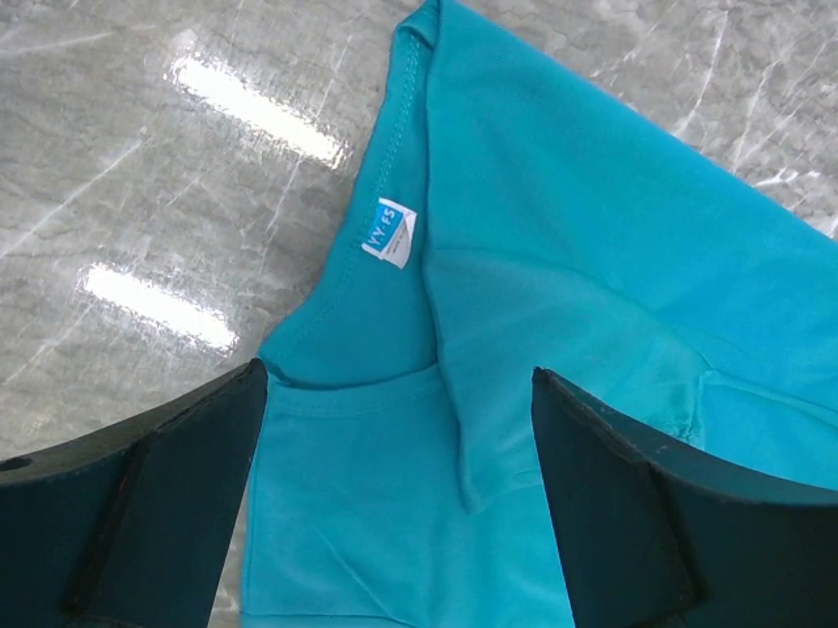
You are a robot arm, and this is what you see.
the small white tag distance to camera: 9.4 inches
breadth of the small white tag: 0.8 inches
